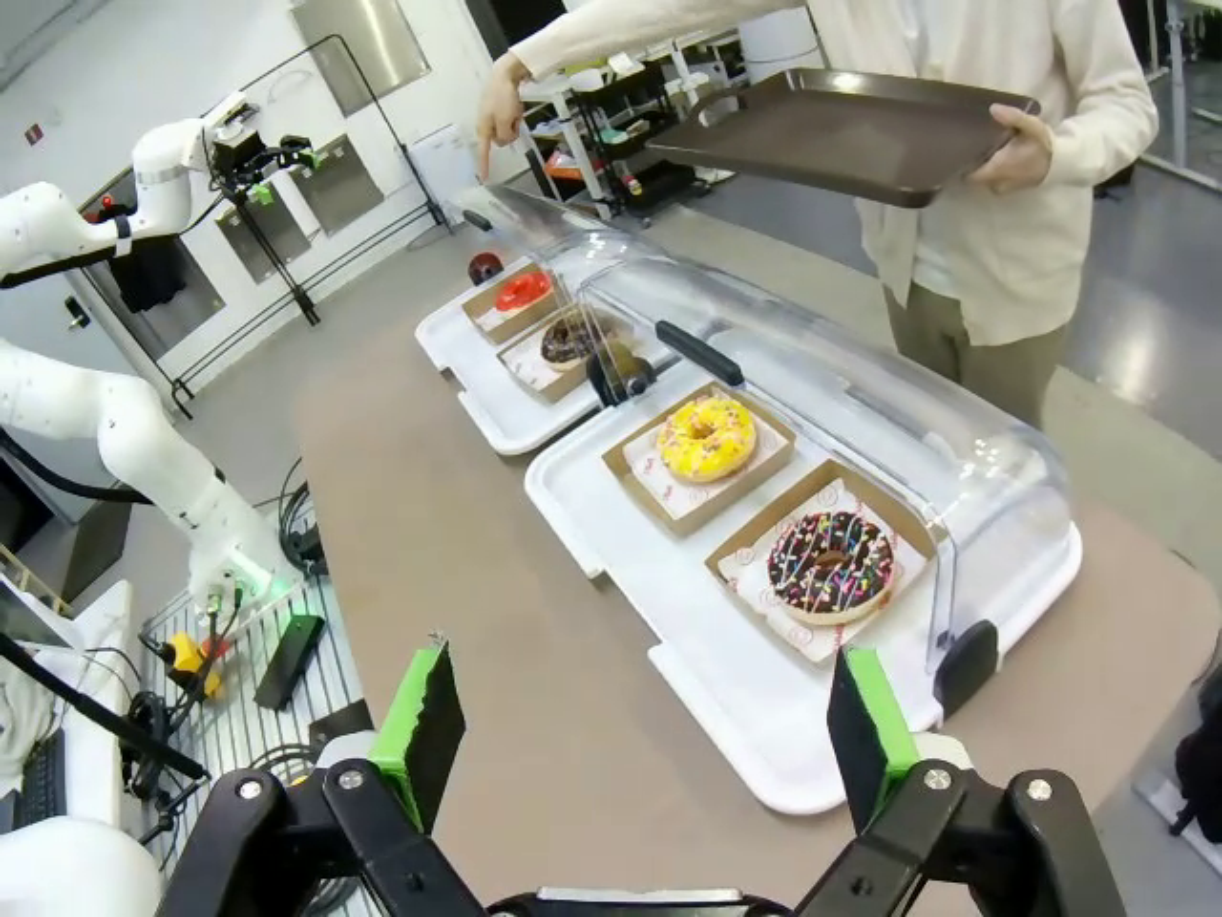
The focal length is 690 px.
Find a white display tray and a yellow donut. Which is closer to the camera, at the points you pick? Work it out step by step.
White display tray: pixel (749, 688), depth ≈ 47.7 cm
Yellow donut: pixel (707, 440), depth ≈ 63.2 cm
Compare the depths: 47.7 < 63.2
Closer: white display tray
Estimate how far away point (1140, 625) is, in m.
0.38
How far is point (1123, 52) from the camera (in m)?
0.43
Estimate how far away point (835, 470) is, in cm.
55.6
